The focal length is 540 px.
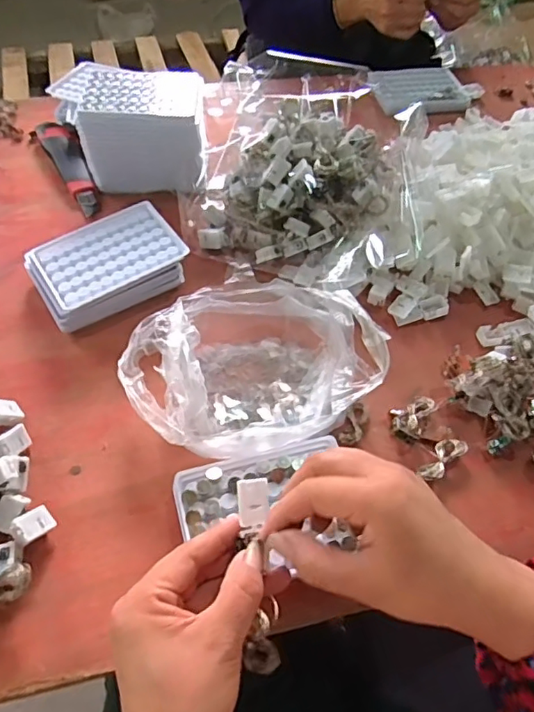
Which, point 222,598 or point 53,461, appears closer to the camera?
point 222,598

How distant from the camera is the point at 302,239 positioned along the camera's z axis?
0.57 m

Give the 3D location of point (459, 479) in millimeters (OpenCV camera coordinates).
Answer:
(159, 102, 446)

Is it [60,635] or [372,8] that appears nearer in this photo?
[60,635]

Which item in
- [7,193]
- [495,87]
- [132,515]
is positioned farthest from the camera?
[495,87]

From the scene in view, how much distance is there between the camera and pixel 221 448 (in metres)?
0.42

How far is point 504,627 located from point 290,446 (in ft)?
0.66

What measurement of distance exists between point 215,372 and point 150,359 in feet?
0.21

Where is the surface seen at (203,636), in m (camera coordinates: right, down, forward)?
(-0.032, 0.141, 0.272)

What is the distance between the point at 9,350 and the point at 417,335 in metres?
0.39

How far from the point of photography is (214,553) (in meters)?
0.31

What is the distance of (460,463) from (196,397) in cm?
22.7

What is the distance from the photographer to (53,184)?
0.64 m

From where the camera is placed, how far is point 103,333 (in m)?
0.52

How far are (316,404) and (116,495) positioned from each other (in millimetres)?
177

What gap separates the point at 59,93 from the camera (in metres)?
0.68

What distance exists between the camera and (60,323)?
1.634 feet

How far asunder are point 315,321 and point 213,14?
2.23 metres

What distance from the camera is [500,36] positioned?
4.839 ft

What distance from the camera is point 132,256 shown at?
20.51 inches

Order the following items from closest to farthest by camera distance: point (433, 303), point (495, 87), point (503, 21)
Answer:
point (433, 303) < point (495, 87) < point (503, 21)

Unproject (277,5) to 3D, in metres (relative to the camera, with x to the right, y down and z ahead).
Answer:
(0.017, -0.603, 0.921)
